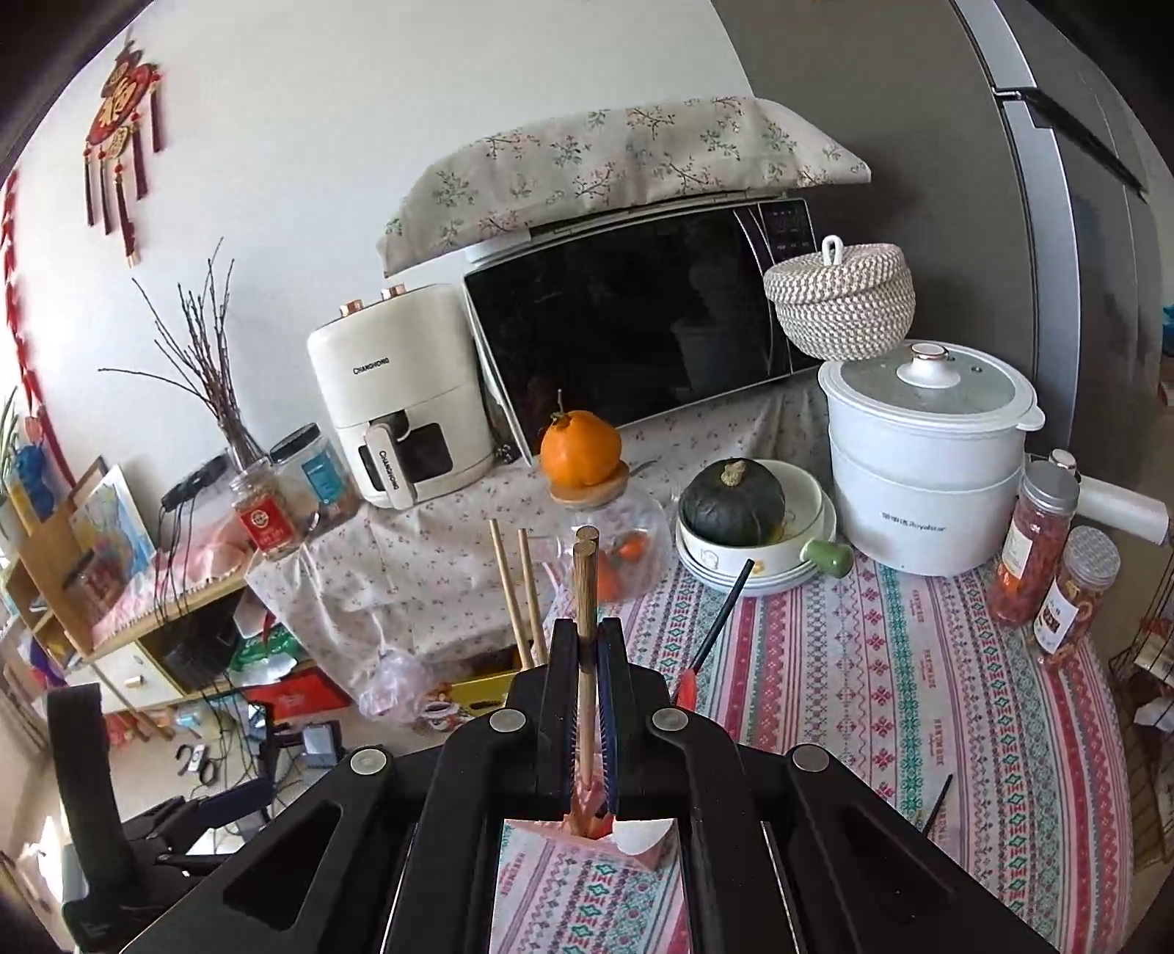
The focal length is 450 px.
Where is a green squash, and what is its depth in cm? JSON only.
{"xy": [735, 505], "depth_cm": 40.1}
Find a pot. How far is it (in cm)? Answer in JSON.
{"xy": [927, 422], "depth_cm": 27.3}
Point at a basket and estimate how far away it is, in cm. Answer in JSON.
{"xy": [841, 303], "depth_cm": 34.2}
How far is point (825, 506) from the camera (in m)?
0.417
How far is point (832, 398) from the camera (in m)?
0.358
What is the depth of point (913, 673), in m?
0.294
